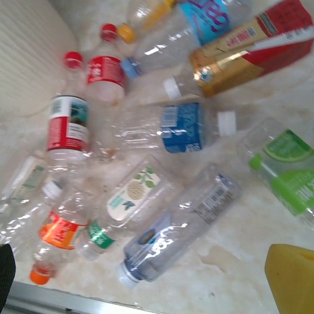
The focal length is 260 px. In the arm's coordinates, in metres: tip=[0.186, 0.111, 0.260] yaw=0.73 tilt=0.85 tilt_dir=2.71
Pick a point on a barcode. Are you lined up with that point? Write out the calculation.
Barcode: at (216, 199)
Where the gripper would land if it went straight down: (224, 246)
Gap right in the image ≈ 0.003 m
Gap up in the image ≈ 0.050 m
Image right, in the arm's axes = (cos(yaw), sin(yaw)) = (cos(0.73), sin(0.73)) = (0.745, 0.667)
Image up, in the arm's axes = (-sin(yaw), cos(yaw)) = (-0.667, 0.745)
Move = gap right · image right + gap up · image up = 0.003 · (0.745, 0.667) + 0.050 · (-0.667, 0.745) = (-0.031, 0.039) m
Goal = tip + move = (0.186, 0.111) + (-0.031, 0.039) = (0.155, 0.150) m
Length of the move = √((-0.031)² + 0.039²) = 0.050 m
Lined up (within 0.02 m)? 0.050 ≥ 0.02, so no
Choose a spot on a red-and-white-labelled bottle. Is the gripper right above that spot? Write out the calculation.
Red-and-white-labelled bottle: at (68, 124)
Where the gripper would land if it went straight down: (224, 246)
Gap right in the image ≈ -0.203 m
Gap up in the image ≈ 0.178 m
Image right, in the arm's axes = (cos(yaw), sin(yaw)) = (cos(0.73), sin(0.73)) = (0.745, 0.667)
Image up, in the arm's axes = (-sin(yaw), cos(yaw)) = (-0.667, 0.745)
Move = gap right · image right + gap up · image up = -0.203 · (0.745, 0.667) + 0.178 · (-0.667, 0.745) = (-0.270, -0.003) m
Goal = tip + move = (0.186, 0.111) + (-0.270, -0.003) = (-0.084, 0.108) m
Length of the move = √((-0.270)² + (-0.003)²) = 0.270 m
Lined up (within 0.02 m)? 0.270 ≥ 0.02, so no
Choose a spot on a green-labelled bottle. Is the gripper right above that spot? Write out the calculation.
Green-labelled bottle: at (291, 173)
Where the gripper would land if it went straight down: (224, 246)
Gap right in the image ≈ 0.079 m
Gap up in the image ≈ 0.069 m
Image right, in the arm's axes = (cos(yaw), sin(yaw)) = (cos(0.73), sin(0.73)) = (0.745, 0.667)
Image up, in the arm's axes = (-sin(yaw), cos(yaw)) = (-0.667, 0.745)
Move = gap right · image right + gap up · image up = 0.079 · (0.745, 0.667) + 0.069 · (-0.667, 0.745) = (0.013, 0.104) m
Goal = tip + move = (0.186, 0.111) + (0.013, 0.104) = (0.199, 0.215) m
Length of the move = √(0.013² + 0.104²) = 0.105 m
Lined up (within 0.02 m)? 0.105 ≥ 0.02, so no
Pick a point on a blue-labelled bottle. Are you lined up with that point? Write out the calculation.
Blue-labelled bottle: at (180, 125)
Where the gripper would land if it went straight down: (224, 246)
Gap right in the image ≈ -0.029 m
Gap up in the image ≈ 0.140 m
Image right, in the arm's axes = (cos(yaw), sin(yaw)) = (cos(0.73), sin(0.73)) = (0.745, 0.667)
Image up, in the arm's axes = (-sin(yaw), cos(yaw)) = (-0.667, 0.745)
Move = gap right · image right + gap up · image up = -0.029 · (0.745, 0.667) + 0.140 · (-0.667, 0.745) = (-0.115, 0.085) m
Goal = tip + move = (0.186, 0.111) + (-0.115, 0.085) = (0.071, 0.196) m
Length of the move = √((-0.115)² + 0.085²) = 0.143 m
Lined up (within 0.02 m)? 0.143 ≥ 0.02, so no
